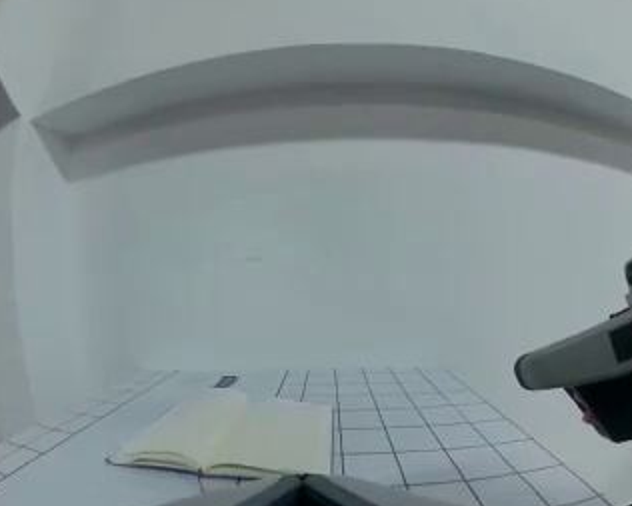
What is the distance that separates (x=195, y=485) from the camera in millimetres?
248

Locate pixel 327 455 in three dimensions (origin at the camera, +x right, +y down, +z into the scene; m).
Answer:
(0.015, 0.241, 0.308)

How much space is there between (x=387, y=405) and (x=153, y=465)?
0.382m

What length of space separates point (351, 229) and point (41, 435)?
757 mm

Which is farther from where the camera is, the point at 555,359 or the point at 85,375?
the point at 85,375

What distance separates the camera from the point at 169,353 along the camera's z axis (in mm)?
720

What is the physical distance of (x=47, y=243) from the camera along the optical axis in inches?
26.71

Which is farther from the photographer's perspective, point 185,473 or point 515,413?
point 515,413

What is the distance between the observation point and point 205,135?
783 mm

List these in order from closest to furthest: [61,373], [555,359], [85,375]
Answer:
[555,359]
[61,373]
[85,375]

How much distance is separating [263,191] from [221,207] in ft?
0.369

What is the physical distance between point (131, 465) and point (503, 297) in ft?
2.856

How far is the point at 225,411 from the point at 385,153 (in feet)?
2.263

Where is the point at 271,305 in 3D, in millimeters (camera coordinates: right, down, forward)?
(-111, 125, 729)

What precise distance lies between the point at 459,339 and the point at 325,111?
67.6 centimetres

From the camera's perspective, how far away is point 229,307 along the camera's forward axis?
731 millimetres

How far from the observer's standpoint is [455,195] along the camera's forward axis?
0.756m

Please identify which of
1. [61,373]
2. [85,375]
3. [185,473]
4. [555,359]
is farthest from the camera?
[85,375]

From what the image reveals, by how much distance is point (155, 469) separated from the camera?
0.895 feet

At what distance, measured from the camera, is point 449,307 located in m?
0.722

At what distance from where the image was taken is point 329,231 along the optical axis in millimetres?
747

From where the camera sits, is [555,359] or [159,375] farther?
[159,375]

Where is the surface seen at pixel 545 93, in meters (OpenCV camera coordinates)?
(0.624, -0.482, 0.726)
